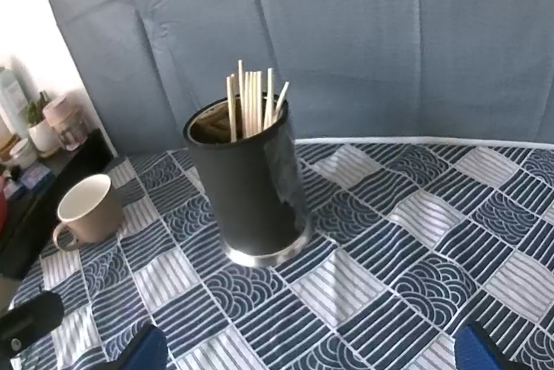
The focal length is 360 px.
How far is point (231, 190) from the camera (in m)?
0.342
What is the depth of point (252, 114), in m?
0.372
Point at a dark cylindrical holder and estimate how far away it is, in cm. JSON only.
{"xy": [250, 179], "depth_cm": 33.4}
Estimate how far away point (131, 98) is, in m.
0.558
